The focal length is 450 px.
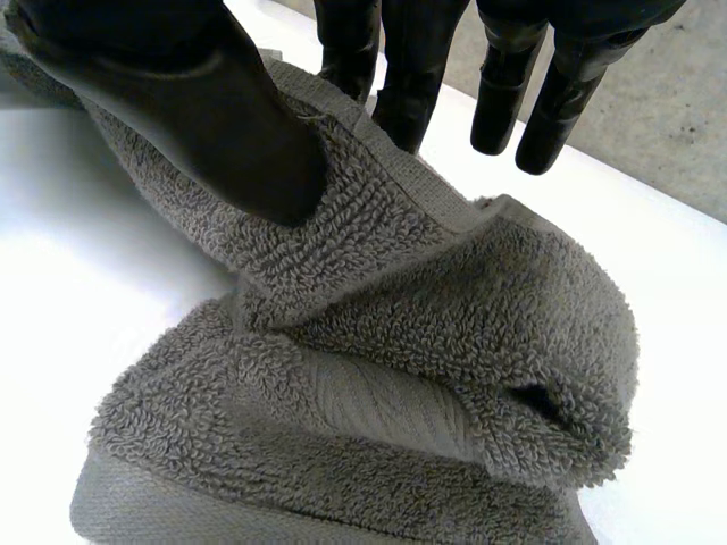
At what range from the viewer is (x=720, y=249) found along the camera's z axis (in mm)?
472

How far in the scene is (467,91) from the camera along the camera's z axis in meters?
0.69

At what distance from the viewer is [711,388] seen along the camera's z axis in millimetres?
274

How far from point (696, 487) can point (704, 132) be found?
0.48 metres

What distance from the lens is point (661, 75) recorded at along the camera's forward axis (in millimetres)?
538

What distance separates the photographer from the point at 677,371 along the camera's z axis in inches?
10.97

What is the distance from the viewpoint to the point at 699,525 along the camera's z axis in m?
0.21

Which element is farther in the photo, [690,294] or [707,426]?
[690,294]

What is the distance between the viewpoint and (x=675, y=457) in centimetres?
23.4

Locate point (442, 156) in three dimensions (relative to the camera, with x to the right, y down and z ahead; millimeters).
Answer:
(82, -112, 444)

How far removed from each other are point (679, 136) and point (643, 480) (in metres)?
0.49

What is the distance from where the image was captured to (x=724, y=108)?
0.51 m

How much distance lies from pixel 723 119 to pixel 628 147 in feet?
0.32

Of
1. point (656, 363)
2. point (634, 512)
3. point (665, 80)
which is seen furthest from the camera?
point (665, 80)

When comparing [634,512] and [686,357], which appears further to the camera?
[686,357]

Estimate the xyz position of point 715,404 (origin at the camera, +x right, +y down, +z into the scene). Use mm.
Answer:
(213, 81, 265)

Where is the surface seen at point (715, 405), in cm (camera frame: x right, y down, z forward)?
(21.2, 8.2, 26.4)

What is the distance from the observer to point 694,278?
0.39m

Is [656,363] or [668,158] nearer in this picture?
[656,363]

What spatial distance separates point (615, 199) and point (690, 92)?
16.9 centimetres

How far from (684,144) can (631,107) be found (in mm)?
78

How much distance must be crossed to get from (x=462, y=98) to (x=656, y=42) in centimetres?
24.2

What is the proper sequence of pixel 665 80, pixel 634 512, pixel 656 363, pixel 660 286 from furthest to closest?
pixel 665 80 → pixel 660 286 → pixel 656 363 → pixel 634 512
